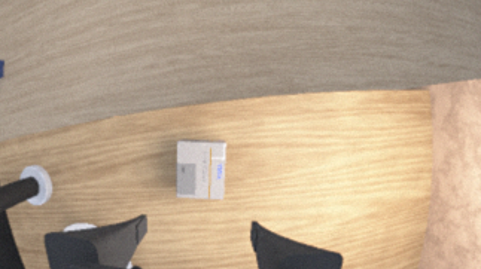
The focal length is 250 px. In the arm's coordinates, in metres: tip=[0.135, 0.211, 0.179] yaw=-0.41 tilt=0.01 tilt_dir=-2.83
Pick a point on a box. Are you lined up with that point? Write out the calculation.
Box: at (201, 168)
Where the gripper would land: (212, 163)
Error right in the image ≈ -0.017 m
Error up in the image ≈ -0.009 m
Image right, in the arm's axes = (cos(yaw), sin(yaw)) = (cos(-0.41), sin(-0.41)) = (0.917, -0.399)
Image up, in the arm's axes = (-sin(yaw), cos(yaw)) = (0.399, 0.917)
Move = error right * image right + error up * image up = -0.017 * (0.917, -0.399) + (-0.009) * (0.399, 0.917) = (-0.019, -0.001) m
Goal = tip + move = (0.135, 0.211) + (-0.019, -0.001) = (0.116, 0.210) m
Distance to move = sqrt((-0.019)^2 + (-0.001)^2) = 0.019 m
Lined up (within 0.02 m)? 0.019 < 0.02, so yes
